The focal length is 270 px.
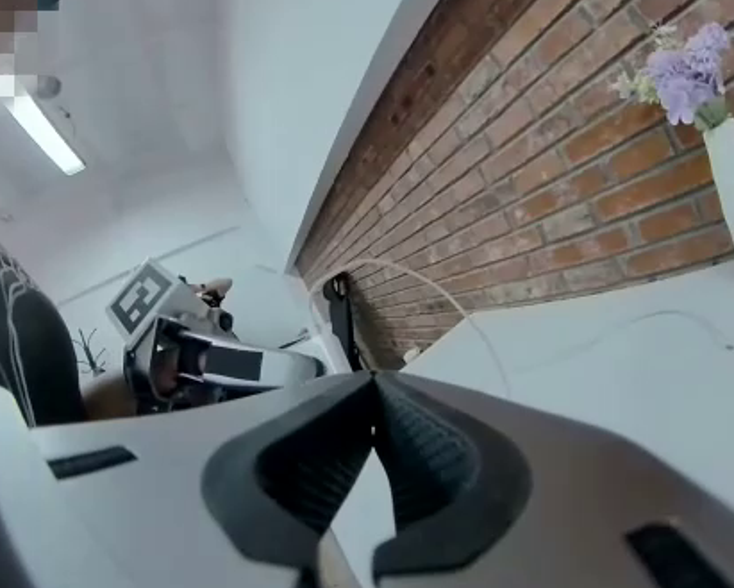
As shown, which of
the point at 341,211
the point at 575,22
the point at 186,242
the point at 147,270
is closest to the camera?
the point at 147,270

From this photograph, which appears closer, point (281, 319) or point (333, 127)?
point (333, 127)

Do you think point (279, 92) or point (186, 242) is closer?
point (279, 92)

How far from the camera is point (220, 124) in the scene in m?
2.347

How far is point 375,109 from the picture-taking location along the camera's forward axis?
72.7cm

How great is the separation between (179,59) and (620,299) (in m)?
2.877

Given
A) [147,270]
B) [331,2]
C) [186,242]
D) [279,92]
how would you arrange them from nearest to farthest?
[147,270] < [331,2] < [279,92] < [186,242]

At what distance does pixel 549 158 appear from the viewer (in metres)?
0.410

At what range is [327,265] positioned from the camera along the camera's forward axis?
1878 mm

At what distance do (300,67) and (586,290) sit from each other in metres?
1.052

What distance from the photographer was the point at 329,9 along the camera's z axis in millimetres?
451

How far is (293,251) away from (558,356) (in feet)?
6.406

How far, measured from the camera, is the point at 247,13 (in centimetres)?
80.3

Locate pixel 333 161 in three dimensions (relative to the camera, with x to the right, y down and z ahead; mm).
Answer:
(-128, -482, 903)

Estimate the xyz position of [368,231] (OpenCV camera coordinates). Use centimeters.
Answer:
(0.8, -27.2, 114.9)

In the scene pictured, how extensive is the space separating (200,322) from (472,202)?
2.076 ft

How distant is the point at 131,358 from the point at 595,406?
46.8cm

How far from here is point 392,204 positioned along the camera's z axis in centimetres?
91.5

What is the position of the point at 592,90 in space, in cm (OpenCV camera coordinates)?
(37.6, -31.4, 27.8)

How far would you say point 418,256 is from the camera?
933 millimetres

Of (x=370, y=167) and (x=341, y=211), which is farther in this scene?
(x=341, y=211)

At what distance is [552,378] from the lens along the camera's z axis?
36.1cm

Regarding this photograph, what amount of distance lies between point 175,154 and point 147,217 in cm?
80.0
